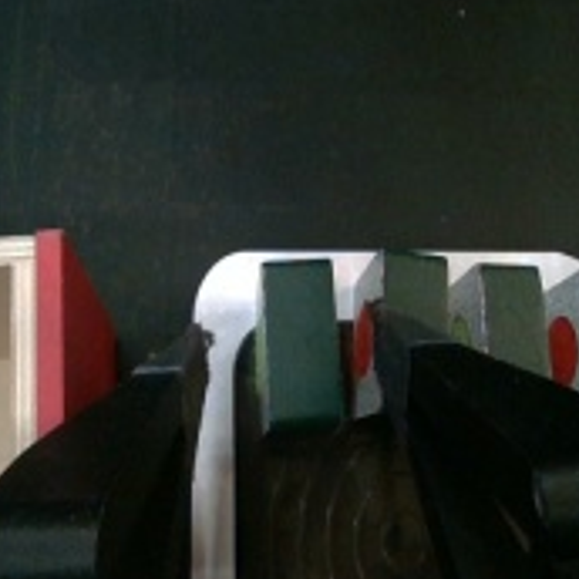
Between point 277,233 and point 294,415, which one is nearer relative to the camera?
point 294,415

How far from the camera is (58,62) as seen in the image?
0.23 m

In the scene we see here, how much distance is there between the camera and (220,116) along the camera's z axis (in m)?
0.24

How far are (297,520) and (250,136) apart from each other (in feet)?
0.41

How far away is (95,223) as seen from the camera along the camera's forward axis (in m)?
0.22

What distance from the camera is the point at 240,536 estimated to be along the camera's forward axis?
0.18 m

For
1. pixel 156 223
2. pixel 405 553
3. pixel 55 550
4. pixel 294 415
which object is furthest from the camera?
pixel 156 223

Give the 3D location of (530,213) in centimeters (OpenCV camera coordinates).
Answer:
(11.2, -2.6, 24.5)

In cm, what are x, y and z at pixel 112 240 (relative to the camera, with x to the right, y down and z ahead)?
(-7.4, -1.5, 21.9)

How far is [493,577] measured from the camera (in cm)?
10.5

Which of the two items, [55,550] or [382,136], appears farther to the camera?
[382,136]

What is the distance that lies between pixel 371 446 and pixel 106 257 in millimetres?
120

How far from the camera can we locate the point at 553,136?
0.26 meters

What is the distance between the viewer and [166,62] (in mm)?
238

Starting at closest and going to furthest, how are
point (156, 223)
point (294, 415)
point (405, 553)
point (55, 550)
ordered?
point (55, 550)
point (294, 415)
point (405, 553)
point (156, 223)

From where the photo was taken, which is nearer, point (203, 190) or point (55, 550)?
point (55, 550)

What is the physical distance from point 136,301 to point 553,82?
215mm

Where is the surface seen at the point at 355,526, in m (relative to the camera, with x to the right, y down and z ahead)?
(0.022, 0.061, 0.183)

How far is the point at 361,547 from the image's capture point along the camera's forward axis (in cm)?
18.2

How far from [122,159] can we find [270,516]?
0.13 metres

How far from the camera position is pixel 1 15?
0.23m
